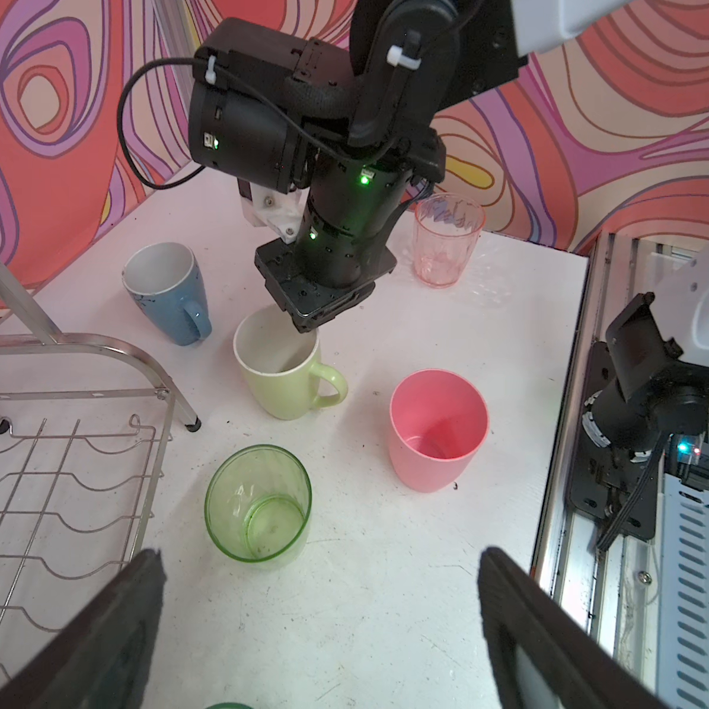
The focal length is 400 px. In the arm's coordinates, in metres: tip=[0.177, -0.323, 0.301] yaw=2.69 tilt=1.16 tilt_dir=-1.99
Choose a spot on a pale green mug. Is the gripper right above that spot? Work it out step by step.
Pale green mug: pixel (283, 389)
Where the gripper would land: (339, 665)
Error right in the image: about -0.044 m
Error up in the image: about 0.194 m
Image right, in the arm's axes = (cos(yaw), sin(yaw)) = (cos(2.69), sin(2.69)) = (-0.900, 0.436)
Image up, in the arm's axes = (-sin(yaw), cos(yaw)) = (-0.436, -0.900)
Move = error right * image right + error up * image up = -0.044 * (-0.900, 0.436) + 0.194 * (-0.436, -0.900) = (-0.045, -0.194) m
Goal = tip + move = (0.177, -0.323) + (-0.045, -0.194) = (0.132, -0.517) m
Length of the move = sqrt((-0.045)^2 + (-0.194)^2) = 0.199 m
Lined up (within 0.02 m)? 0.199 >= 0.02, so no
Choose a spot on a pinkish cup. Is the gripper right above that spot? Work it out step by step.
Pinkish cup: pixel (441, 418)
Where the gripper would land: (339, 665)
Error right in the image: about 0.107 m
Error up in the image: about 0.178 m
Image right, in the arm's axes = (cos(yaw), sin(yaw)) = (cos(2.69), sin(2.69)) = (-0.900, 0.436)
Image up, in the arm's axes = (-sin(yaw), cos(yaw)) = (-0.436, -0.900)
Move = error right * image right + error up * image up = 0.107 * (-0.900, 0.436) + 0.178 * (-0.436, -0.900) = (-0.174, -0.114) m
Goal = tip + move = (0.177, -0.323) + (-0.174, -0.114) = (0.003, -0.437) m
Length of the move = sqrt((-0.174)^2 + (-0.114)^2) = 0.208 m
Lined up (within 0.02 m)? 0.208 >= 0.02, so no
